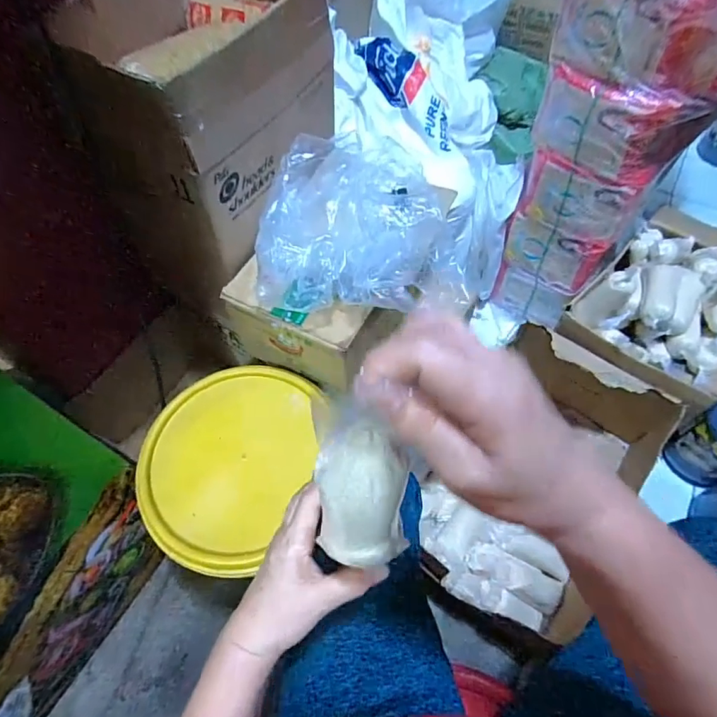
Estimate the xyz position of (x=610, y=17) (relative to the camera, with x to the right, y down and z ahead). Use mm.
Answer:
(350, -475, 645)

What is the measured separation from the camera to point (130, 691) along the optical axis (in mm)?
756

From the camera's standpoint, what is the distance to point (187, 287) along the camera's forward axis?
99.5cm

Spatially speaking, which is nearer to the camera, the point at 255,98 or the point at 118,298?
the point at 255,98

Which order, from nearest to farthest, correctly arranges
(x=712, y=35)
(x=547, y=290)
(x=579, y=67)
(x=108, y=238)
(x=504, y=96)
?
1. (x=712, y=35)
2. (x=579, y=67)
3. (x=108, y=238)
4. (x=547, y=290)
5. (x=504, y=96)

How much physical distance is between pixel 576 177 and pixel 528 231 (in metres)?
0.145

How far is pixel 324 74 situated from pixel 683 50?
498mm

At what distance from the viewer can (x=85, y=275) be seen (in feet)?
2.823

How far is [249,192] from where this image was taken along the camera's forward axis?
2.025ft

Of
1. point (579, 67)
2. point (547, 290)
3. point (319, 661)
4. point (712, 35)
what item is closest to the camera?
point (319, 661)

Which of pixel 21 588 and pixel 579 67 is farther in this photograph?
pixel 579 67

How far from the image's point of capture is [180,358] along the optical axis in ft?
3.373

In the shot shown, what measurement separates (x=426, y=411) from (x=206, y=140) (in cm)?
46.4

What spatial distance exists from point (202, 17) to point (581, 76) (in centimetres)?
56.6

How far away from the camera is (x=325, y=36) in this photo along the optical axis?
0.624 m

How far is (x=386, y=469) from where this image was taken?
23.9cm

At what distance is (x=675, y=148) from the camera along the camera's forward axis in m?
0.788

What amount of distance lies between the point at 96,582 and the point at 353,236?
0.630 meters

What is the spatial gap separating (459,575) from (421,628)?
0.917ft

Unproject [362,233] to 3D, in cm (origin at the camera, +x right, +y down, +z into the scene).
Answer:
(0.5, -15.9, 58.9)

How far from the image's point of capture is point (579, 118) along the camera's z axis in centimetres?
75.2

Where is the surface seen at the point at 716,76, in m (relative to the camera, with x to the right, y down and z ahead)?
(0.519, -0.409, 0.672)
